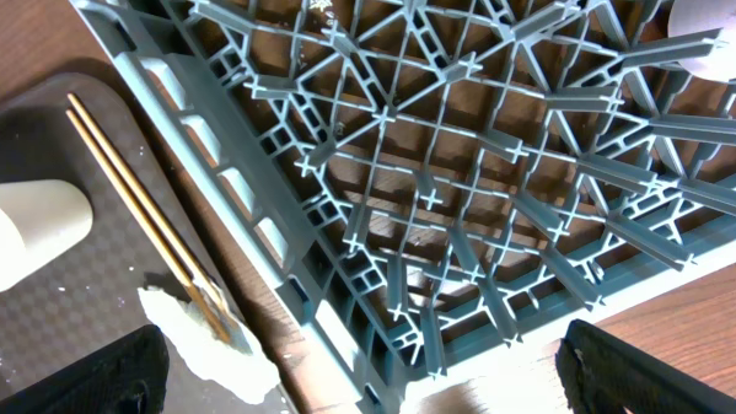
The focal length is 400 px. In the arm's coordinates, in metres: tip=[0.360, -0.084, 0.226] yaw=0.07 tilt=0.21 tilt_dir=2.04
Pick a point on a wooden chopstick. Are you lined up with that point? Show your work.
Wooden chopstick: at (116, 178)
Where the gripper would land: (382, 187)
Offset right in the picture ≈ -0.224 m
Offset up in the picture ≈ 0.005 m
Picture right, in the arm's axes = (cos(yaw), sin(yaw)) = (cos(0.07), sin(0.07)) = (0.998, 0.070)
Picture up, in the arm's axes = (-sin(yaw), cos(yaw)) = (-0.070, 0.998)
Move = offset right × picture right + offset up × picture up = -0.224 × (0.998, 0.070) + 0.005 × (-0.070, 0.998) = (-0.224, -0.011) m
Goal = tip + move = (0.360, -0.084) + (-0.224, -0.011) = (0.136, -0.095) m
Length of the move = √((-0.224)² + (-0.011)²) = 0.224 m
Lined up (within 0.02 m)? 0.224 ≥ 0.02, so no
